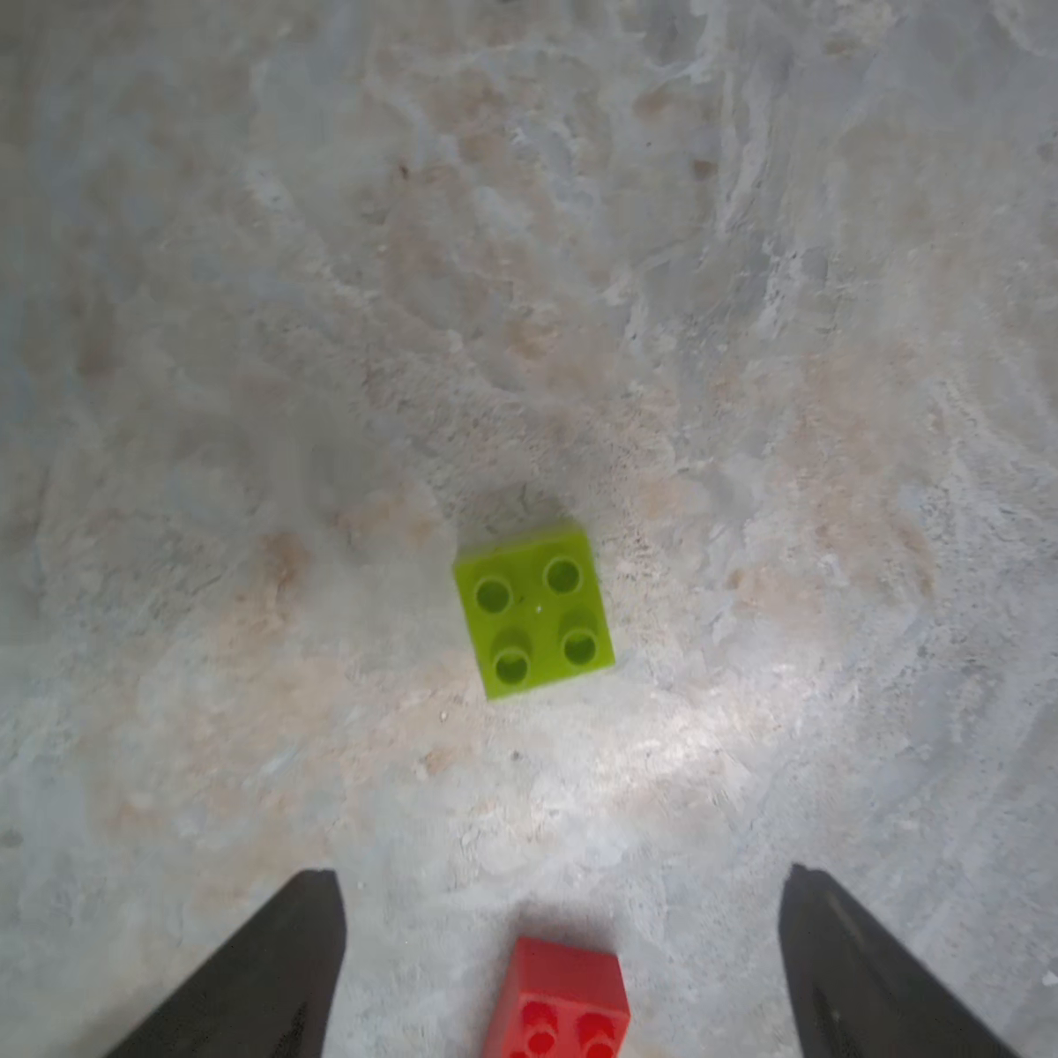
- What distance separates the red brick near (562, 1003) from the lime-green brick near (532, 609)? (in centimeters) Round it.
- 10 cm
